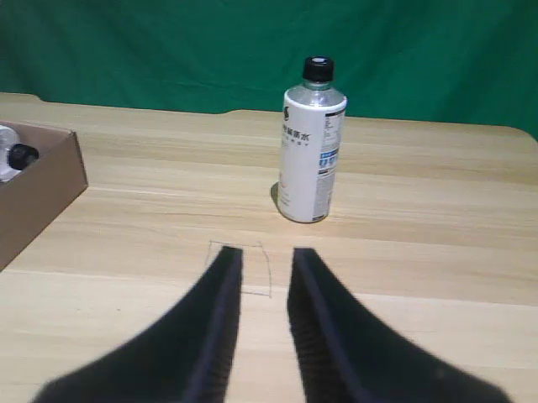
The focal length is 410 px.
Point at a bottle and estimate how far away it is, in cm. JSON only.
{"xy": [314, 107], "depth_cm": 40.9}
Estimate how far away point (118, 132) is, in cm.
66.0
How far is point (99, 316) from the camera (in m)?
0.376
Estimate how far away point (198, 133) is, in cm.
66.9
